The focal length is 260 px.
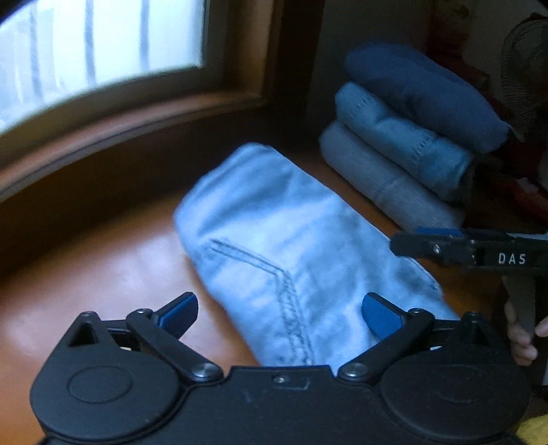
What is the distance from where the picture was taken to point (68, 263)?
218 millimetres

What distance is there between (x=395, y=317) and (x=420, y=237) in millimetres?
98

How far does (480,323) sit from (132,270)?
275 mm

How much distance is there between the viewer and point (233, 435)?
3.6 centimetres

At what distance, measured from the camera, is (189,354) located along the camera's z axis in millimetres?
63

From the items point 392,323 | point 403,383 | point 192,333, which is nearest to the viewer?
point 403,383

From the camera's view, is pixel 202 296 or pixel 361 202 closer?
pixel 202 296

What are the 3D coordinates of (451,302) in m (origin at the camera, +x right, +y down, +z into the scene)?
(0.210, 0.086, 0.254)

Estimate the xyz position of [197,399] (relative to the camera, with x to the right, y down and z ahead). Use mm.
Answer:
(-19, 37, 46)

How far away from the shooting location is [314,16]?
11.53 inches

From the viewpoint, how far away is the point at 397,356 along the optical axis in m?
0.062

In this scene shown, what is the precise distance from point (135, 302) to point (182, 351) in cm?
17.6

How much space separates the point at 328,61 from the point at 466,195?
32.3 cm

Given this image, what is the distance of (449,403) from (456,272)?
1.070ft

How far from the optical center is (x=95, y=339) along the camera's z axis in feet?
0.226

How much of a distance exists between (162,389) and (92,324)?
0.050 m

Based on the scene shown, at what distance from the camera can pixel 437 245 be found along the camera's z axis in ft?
0.526

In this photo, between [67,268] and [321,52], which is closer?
[67,268]

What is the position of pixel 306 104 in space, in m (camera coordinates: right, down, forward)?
(0.046, -0.231, 0.414)

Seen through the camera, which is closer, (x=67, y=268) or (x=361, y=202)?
(x=67, y=268)

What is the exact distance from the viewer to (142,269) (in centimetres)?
23.0

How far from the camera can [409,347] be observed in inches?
2.61

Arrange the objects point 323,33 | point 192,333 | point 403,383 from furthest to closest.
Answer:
point 323,33, point 192,333, point 403,383
